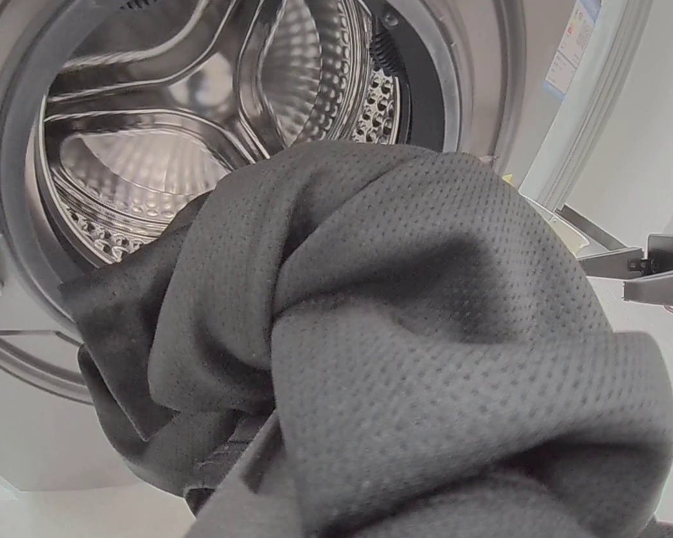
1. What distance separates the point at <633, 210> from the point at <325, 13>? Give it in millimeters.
2334 mm
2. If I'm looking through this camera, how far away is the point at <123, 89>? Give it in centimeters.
32.9 cm
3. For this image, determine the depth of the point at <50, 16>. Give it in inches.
3.2 in
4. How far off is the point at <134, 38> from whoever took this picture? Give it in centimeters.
29.2 cm
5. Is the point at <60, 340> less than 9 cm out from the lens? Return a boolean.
false
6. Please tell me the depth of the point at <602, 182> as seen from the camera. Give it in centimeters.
180.6 cm
